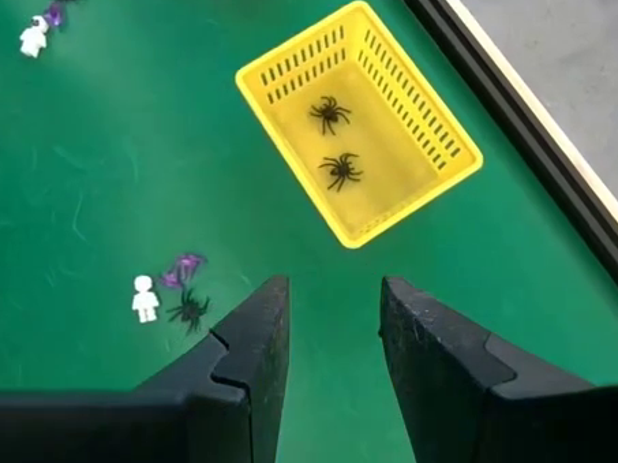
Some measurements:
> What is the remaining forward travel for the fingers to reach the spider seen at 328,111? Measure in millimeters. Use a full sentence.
The forward distance from the fingertips along the gripper's pointing direction to the spider seen at 328,111 is 278 mm.
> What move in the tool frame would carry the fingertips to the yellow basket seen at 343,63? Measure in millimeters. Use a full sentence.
The fingertips will meet the yellow basket seen at 343,63 after a gripper-frame move of 22 mm right, 52 mm up and 295 mm forward.
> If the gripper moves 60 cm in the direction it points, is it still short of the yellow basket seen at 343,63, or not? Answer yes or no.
no
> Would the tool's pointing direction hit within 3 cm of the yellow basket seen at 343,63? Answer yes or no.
no
